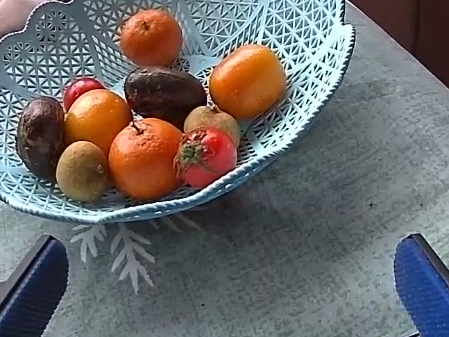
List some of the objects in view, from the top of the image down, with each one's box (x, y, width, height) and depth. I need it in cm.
1. orange fruit: [119, 9, 64, 58], 25.9 cm
2. orange fruit: [209, 44, 77, 77], 21.1 cm
3. dark purple fruit: [124, 67, 83, 62], 21.1 cm
4. orange fruit: [64, 89, 68, 65], 21.0 cm
5. dark purple fruit: [16, 96, 49, 84], 18.6 cm
6. brown kiwi fruit: [183, 105, 59, 43], 20.4 cm
7. orange fruit: [108, 118, 75, 82], 18.6 cm
8. brown kiwi fruit: [56, 141, 54, 61], 18.4 cm

